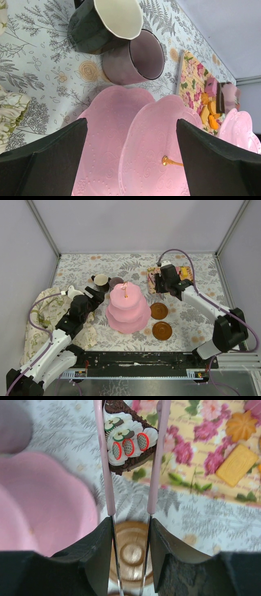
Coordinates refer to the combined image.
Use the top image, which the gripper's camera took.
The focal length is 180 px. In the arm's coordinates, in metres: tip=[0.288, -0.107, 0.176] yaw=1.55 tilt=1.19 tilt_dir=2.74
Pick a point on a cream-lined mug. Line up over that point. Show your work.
Cream-lined mug: pixel (95, 28)
Going straight down, the gripper lands at: (60, 125)
Error right in the image: about 0.003 m
Error up in the image: about 0.122 m
Image right, in the arm's axes = (cos(yaw), sin(yaw)) = (cos(1.55), sin(1.55)) = (0.021, 1.000)
Image up, in the arm's axes = (-sin(yaw), cos(yaw)) = (-1.000, 0.021)
Move = error right * image right + error up * image up = 0.003 * (0.021, 1.000) + 0.122 * (-1.000, 0.021) = (-0.122, 0.006) m
New position = tip + move = (0.288, -0.107) + (-0.122, 0.006) = (0.166, -0.101) m
Distance to move = sqrt((-0.122)^2 + 0.006^2) = 0.122 m
Lined up to begin with (within 0.02 m)? 0.122 >= 0.02, so no
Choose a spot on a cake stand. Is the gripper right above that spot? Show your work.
Cake stand: pixel (152, 134)
Going straight down, the gripper lands at: (60, 125)
Error right in the image: about 0.093 m
Error up in the image: about -0.014 m
Image right, in the arm's axes = (cos(yaw), sin(yaw)) = (cos(1.55), sin(1.55)) = (0.021, 1.000)
Image up, in the arm's axes = (-sin(yaw), cos(yaw)) = (-1.000, 0.021)
Move = error right * image right + error up * image up = 0.093 * (0.021, 1.000) + (-0.014) * (-1.000, 0.021) = (0.016, 0.093) m
New position = tip + move = (0.288, -0.107) + (0.016, 0.093) = (0.304, -0.014) m
Distance to move = sqrt(0.016^2 + 0.093^2) = 0.094 m
Lined up (within 0.02 m)? 0.094 >= 0.02, so no
